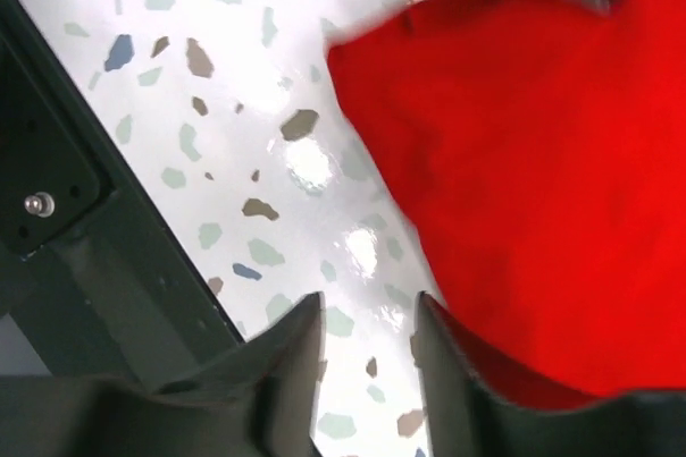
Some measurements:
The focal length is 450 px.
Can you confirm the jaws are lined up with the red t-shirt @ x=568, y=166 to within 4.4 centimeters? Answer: no
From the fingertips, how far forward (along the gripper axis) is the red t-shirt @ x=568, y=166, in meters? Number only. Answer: 0.068
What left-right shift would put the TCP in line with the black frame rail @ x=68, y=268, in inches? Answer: 6.6 left
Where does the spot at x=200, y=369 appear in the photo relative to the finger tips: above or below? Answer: below
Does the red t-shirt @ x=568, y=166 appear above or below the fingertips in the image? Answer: above
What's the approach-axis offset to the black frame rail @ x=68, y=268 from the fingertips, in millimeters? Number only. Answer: 68
